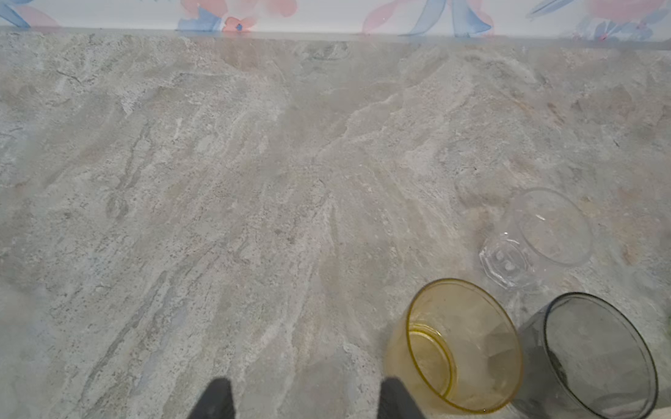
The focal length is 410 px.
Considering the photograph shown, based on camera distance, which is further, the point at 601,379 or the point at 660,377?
the point at 660,377

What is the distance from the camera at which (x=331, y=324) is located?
336mm

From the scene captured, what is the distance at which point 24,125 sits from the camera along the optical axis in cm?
35.6

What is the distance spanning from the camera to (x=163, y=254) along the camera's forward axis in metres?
0.332

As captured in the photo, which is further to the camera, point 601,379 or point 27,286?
point 601,379

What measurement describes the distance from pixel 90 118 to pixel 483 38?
518mm

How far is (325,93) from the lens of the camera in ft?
1.471

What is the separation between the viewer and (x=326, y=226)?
1.229 ft

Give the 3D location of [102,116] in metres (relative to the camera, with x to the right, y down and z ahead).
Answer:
(-0.226, -0.085, 0.378)

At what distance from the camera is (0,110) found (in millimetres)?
357

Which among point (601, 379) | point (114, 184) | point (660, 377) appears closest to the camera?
point (601, 379)

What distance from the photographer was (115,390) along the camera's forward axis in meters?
0.284

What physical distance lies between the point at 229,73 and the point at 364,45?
0.568 feet

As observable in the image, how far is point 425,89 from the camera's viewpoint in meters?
0.483

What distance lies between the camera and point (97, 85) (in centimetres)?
39.3

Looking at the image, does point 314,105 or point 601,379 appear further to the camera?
point 314,105

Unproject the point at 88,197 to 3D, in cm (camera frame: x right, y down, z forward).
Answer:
(-21.2, -1.1, 34.0)

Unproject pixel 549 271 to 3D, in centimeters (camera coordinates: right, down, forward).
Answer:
(19.6, 5.0, 40.2)

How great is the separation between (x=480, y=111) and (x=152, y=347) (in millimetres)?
404

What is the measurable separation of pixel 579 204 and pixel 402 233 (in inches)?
8.03

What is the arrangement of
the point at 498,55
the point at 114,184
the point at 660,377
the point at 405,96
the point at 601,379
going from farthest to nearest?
the point at 498,55
the point at 405,96
the point at 660,377
the point at 114,184
the point at 601,379

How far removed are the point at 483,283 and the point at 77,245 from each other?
0.343 meters

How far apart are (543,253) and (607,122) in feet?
0.759
